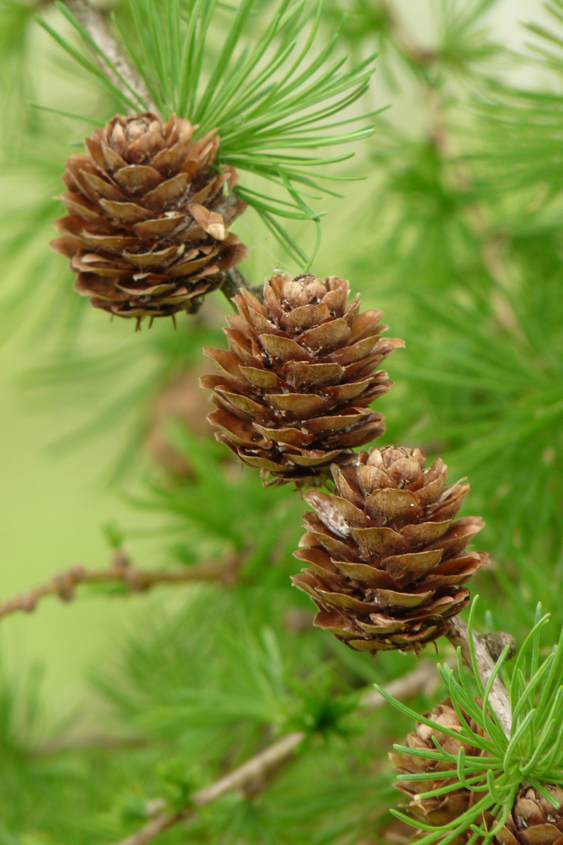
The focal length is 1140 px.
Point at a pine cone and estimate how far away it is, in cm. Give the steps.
Position in the image: (299, 377)
Edges: (275, 481), (328, 277)
Apparent span = √((328 − 275)² + (481 − 277)²) = 211 px
Actual span ≈ 2.9 cm
Depth = focal length × actual span / apparent span = 1140 × 2.9 / 211 = 15.7 cm
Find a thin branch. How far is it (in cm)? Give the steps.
Position in the image: (484, 668)
Edges: (457, 616), (510, 734)
Apparent span = √((510 − 457)² + (734 − 616)²) = 129 px
Actual span ≈ 1.8 cm
Depth = focal length × actual span / apparent span = 1140 × 1.8 / 129 = 15.9 cm
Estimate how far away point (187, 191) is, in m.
0.170
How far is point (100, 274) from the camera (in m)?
0.169
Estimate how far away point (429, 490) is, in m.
0.154
